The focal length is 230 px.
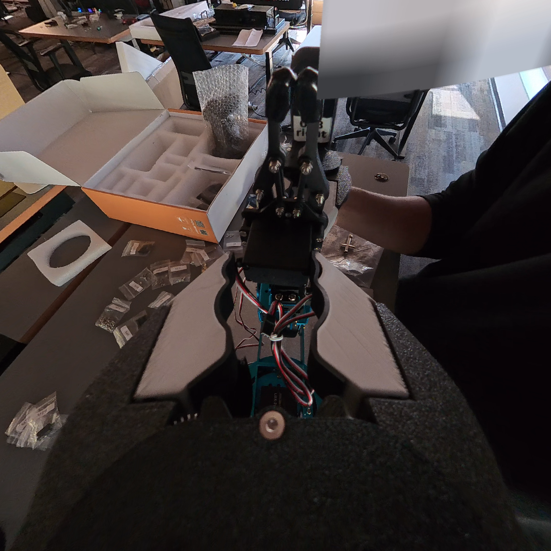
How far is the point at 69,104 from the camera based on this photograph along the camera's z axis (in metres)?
0.660

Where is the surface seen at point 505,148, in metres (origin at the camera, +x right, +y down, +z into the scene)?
(0.280, -0.155, 0.282)

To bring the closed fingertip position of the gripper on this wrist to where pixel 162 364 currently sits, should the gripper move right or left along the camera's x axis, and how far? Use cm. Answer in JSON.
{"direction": "left", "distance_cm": 3.4}

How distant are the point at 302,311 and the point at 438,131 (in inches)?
131.32

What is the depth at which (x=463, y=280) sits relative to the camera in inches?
10.52

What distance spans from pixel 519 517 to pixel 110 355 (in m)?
0.540

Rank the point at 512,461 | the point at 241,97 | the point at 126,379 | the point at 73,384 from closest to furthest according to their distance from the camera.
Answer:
the point at 126,379 → the point at 512,461 → the point at 73,384 → the point at 241,97

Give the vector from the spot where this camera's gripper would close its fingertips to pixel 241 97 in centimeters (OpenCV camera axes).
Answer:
(-8.0, -40.0, 38.6)

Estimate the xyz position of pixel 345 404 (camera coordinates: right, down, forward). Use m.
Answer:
(0.020, 0.036, 0.065)

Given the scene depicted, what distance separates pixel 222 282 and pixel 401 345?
73 mm

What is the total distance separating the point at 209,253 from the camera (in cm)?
47.5

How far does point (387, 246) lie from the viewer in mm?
384

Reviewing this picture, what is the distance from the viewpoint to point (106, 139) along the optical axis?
59.0 cm

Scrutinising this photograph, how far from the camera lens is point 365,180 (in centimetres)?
57.3

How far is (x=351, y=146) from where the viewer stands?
7.756 feet

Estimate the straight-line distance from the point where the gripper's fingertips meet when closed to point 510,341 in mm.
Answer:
212

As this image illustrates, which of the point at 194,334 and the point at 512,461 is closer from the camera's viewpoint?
the point at 194,334

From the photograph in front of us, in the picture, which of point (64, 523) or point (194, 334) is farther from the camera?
point (194, 334)

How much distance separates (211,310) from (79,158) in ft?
2.341

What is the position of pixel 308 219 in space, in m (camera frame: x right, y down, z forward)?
(0.020, -0.034, 0.140)

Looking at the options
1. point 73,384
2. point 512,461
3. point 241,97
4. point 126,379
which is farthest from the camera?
point 241,97

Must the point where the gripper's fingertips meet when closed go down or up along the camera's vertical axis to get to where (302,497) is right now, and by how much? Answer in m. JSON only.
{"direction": "down", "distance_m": 0.054}

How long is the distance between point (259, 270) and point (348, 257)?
0.361 metres

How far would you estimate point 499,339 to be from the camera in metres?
0.202

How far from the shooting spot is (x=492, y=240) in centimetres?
27.1

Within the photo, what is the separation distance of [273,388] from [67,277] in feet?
1.519
